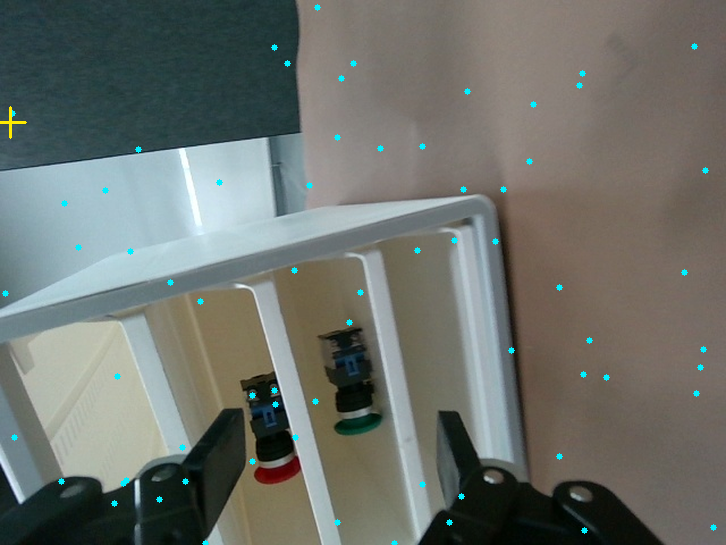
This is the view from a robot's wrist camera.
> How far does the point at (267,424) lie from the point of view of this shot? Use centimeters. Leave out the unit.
33.4
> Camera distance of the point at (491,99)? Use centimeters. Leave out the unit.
27.4
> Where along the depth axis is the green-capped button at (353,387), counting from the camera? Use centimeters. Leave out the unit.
33.8
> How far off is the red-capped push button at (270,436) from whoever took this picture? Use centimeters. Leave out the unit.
34.2
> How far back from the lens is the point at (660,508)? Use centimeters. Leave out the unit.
22.7
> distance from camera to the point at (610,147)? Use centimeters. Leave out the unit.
20.7
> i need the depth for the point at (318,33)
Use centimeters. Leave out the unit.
51.4
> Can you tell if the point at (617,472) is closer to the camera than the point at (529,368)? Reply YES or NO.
YES
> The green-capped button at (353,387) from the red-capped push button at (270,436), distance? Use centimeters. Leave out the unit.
7.6
